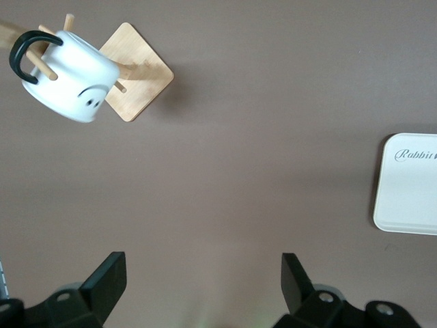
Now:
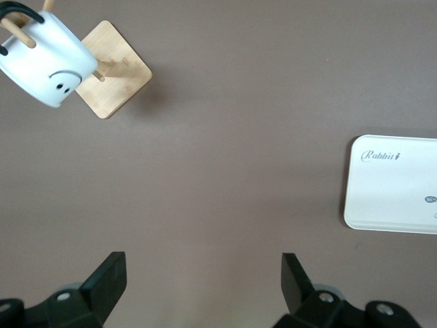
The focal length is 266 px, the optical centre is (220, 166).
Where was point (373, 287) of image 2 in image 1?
[404, 289]
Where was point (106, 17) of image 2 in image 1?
[126, 18]
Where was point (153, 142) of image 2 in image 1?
[177, 143]
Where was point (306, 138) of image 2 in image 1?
[335, 137]
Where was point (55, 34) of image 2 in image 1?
[76, 61]
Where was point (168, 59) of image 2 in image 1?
[189, 58]
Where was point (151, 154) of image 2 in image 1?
[176, 155]
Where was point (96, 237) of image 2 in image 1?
[127, 233]
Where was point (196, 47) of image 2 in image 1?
[217, 45]
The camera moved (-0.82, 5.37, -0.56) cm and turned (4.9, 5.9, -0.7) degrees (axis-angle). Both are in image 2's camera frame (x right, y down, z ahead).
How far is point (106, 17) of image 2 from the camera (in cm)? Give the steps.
Match in image 1: (126, 18)
Lens distortion: small
With the camera's turn undone = (126, 18) rotated by (-4.9, -5.9, 0.7) degrees = (101, 40)
Shift in y = 40 - 17 = 23 px
Pixels from centre = 40 - 166 = -126 px
Depth = (focal length · move down - pixels from centre · move ahead) / shift = (266 · 5.37 - (-126) · (-0.56)) / 23 = (1428.42 - 70.56) / 23 = 1357.86 / 23 = 59.0 cm
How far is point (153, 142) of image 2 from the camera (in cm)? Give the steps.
Match in image 1: (177, 143)
Lens distortion: small
With the camera's turn undone = (177, 143) rotated by (-4.9, -5.9, 0.7) degrees = (149, 165)
Shift in y = 165 - 142 = 23 px
Pixels from centre = 165 - 166 = -1 px
Depth = (focal length · move down - pixels from centre · move ahead) / shift = (266 · 5.37 - (-1) · (-0.56)) / 23 = (1428.42 - 0.56) / 23 = 1427.86 / 23 = 62.1 cm
